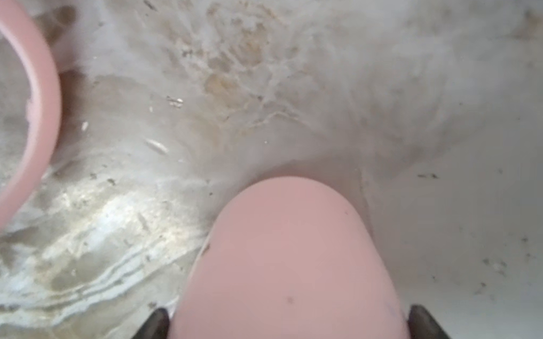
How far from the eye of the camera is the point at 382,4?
98 millimetres

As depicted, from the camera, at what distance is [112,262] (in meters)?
0.122

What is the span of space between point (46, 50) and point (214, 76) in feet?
0.143

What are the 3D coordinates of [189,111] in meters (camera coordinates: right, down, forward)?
(-0.024, -0.017, 0.108)

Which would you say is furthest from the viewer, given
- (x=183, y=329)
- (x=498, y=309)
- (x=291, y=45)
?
(x=498, y=309)

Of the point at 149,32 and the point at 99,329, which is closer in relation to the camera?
the point at 149,32

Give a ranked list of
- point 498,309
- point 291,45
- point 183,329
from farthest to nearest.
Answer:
point 498,309 > point 291,45 > point 183,329

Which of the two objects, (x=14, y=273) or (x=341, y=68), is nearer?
(x=341, y=68)

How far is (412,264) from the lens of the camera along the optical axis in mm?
120

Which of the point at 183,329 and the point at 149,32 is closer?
the point at 183,329

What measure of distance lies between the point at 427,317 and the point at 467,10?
7.9cm

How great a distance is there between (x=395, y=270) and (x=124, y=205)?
8.9cm

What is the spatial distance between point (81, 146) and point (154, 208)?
0.028 meters

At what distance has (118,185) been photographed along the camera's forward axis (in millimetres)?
115

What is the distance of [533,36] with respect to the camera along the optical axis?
99 mm

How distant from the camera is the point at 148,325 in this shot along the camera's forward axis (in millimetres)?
92

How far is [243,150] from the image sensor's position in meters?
0.111

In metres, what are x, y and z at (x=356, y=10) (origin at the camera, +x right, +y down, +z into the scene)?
(0.025, -0.043, 0.099)

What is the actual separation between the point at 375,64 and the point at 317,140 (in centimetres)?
2.7

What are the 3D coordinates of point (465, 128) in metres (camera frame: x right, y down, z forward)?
(0.060, -0.012, 0.107)

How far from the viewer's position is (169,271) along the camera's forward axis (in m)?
0.123

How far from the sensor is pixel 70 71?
0.106 m
